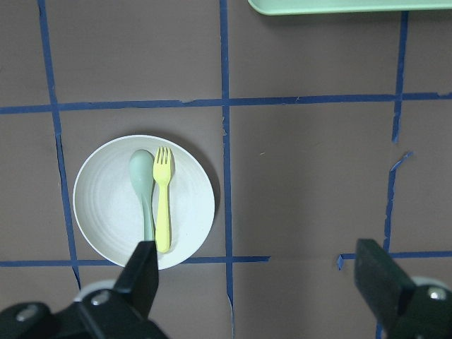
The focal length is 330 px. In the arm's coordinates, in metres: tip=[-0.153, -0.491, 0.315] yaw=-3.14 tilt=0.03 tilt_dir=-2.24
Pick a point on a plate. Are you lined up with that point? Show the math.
Plate: at (107, 208)
Where the gripper would land: (241, 154)
Offset right in the picture ≈ -0.198 m
Offset up in the picture ≈ -0.079 m
Picture right, in the arm's axes = (cos(yaw), sin(yaw)) = (cos(-3.14), sin(-3.14)) = (-1.000, -0.002)
Picture up, in the arm's axes = (-sin(yaw), cos(yaw)) = (0.002, -1.000)
Move = offset right · picture right + offset up · picture up = -0.198 · (-1.000, -0.002) + (-0.079) · (0.002, -1.000) = (0.198, 0.079) m
Target = tip + move = (-0.153, -0.491) + (0.198, 0.079) = (0.045, -0.412) m
Distance to move = √(0.198² + 0.079²) = 0.213 m
Lined up (within 0.02 m)? 0.213 ≥ 0.02, so no
